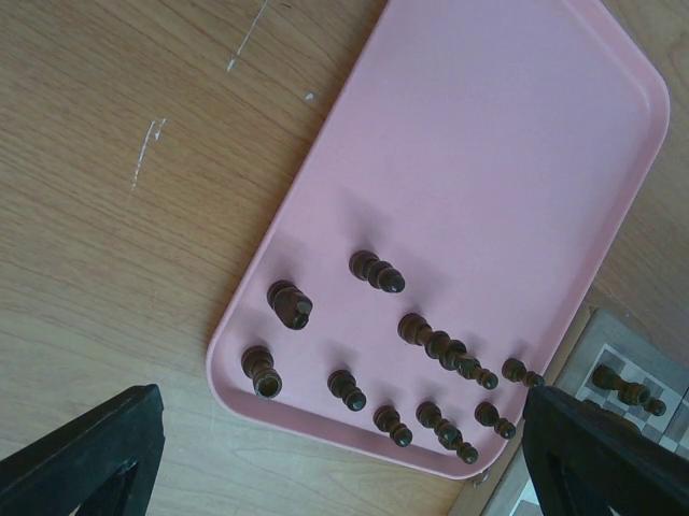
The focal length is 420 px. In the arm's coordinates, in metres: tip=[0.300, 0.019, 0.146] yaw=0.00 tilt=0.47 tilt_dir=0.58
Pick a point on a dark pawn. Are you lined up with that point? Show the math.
Dark pawn: pixel (374, 271)
Going straight down, the gripper lands at: (247, 289)
Error right in the picture ≈ 0.061 m
Error up in the picture ≈ 0.007 m
Picture right, in the arm's axes = (cos(yaw), sin(yaw)) = (cos(0.00), sin(0.00)) = (1.000, 0.000)
Picture up, in the arm's axes = (-sin(yaw), cos(yaw)) = (0.000, 1.000)
Move = error right × picture right + error up × picture up = 0.061 × (1.000, 0.000) + 0.007 × (0.000, 1.000) = (0.061, 0.007) m
Target = tip + move = (0.300, 0.019) + (0.061, 0.007) = (0.361, 0.026) m
Length of the move = √(0.061² + 0.007²) = 0.061 m
Lined up (within 0.02 m)? 0.061 ≥ 0.02, so no
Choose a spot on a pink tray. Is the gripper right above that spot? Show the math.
Pink tray: pixel (484, 151)
Going straight down, the gripper lands at: (247, 289)
Error right in the picture ≈ 0.147 m
Error up in the picture ≈ 0.070 m
Picture right, in the arm's axes = (cos(yaw), sin(yaw)) = (cos(0.00), sin(0.00)) = (1.000, 0.000)
Picture up, in the arm's axes = (-sin(yaw), cos(yaw)) = (0.000, 1.000)
Move = error right × picture right + error up × picture up = 0.147 × (1.000, 0.000) + 0.070 × (0.000, 1.000) = (0.147, 0.070) m
Target = tip + move = (0.300, 0.019) + (0.147, 0.070) = (0.447, 0.089) m
Length of the move = √(0.147² + 0.070²) = 0.163 m
Lined up (within 0.02 m)? 0.163 ≥ 0.02, so no
